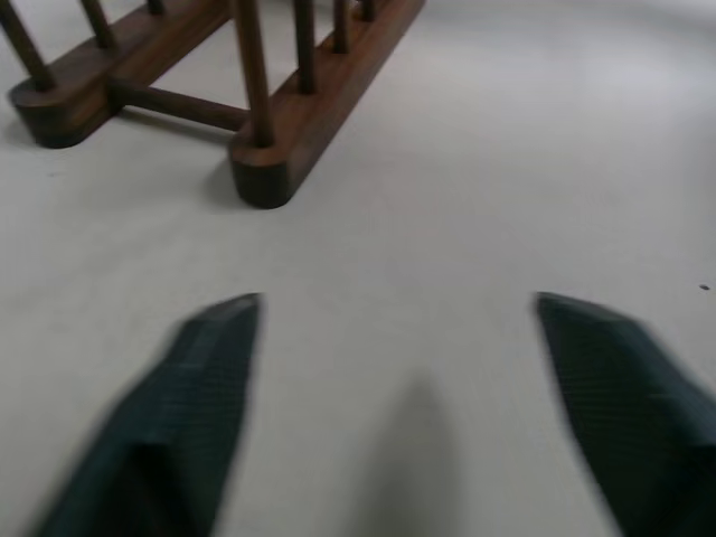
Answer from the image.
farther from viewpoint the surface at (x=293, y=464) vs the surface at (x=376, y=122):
the surface at (x=376, y=122)
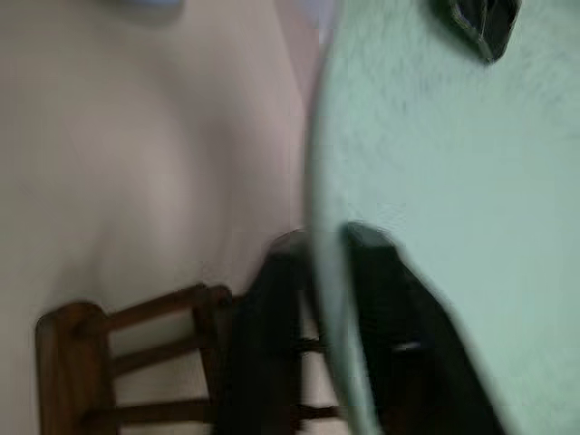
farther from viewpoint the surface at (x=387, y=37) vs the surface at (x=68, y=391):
the surface at (x=68, y=391)
